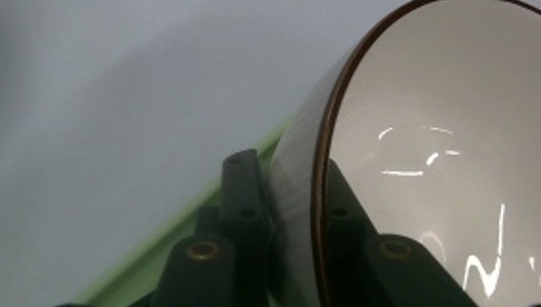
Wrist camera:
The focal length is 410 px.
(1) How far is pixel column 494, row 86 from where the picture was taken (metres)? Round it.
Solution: Somewhere near 0.12 metres.
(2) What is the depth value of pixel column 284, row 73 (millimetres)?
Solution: The depth is 158 millimetres.
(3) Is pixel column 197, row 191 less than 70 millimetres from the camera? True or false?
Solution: False.
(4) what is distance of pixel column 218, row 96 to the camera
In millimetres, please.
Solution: I'd say 143 millimetres.
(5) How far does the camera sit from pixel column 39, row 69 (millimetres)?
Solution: About 120 millimetres.
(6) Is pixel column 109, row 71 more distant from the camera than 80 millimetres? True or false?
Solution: True.
